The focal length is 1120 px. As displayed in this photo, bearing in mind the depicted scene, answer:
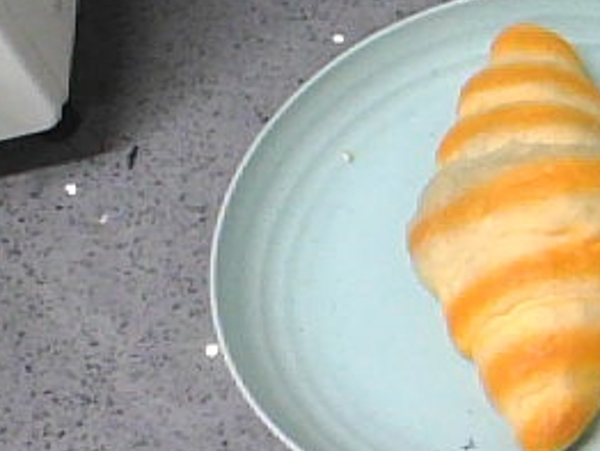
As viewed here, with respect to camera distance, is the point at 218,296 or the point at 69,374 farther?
the point at 69,374

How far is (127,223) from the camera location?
1.431 ft

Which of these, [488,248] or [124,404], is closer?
[488,248]

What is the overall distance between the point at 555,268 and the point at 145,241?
6.79 inches

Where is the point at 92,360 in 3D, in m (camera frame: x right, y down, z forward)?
(-0.074, 0.048, 0.399)

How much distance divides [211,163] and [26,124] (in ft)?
0.23

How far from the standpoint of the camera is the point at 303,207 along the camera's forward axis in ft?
1.33

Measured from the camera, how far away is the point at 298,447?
32.2cm

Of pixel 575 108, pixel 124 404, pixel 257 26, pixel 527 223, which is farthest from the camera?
pixel 257 26

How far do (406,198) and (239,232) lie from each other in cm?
6.1

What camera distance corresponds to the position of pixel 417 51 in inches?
16.43

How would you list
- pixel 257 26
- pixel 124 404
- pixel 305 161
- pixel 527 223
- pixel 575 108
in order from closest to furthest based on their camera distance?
pixel 527 223
pixel 575 108
pixel 124 404
pixel 305 161
pixel 257 26

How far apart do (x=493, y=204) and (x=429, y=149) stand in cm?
8.4

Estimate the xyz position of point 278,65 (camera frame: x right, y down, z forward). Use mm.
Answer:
(-9, -65, 464)

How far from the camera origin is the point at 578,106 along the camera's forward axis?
0.35 m

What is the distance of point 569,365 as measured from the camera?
30.8 centimetres

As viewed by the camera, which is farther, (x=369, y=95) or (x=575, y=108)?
(x=369, y=95)

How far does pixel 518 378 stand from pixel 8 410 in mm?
186

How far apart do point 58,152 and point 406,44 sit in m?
0.15

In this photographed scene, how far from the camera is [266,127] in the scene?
40.2 centimetres

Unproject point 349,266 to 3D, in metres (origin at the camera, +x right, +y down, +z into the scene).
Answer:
(0.017, 0.014, 0.386)

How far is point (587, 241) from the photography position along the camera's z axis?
31.6 cm

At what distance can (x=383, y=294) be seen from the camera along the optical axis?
1.232 feet
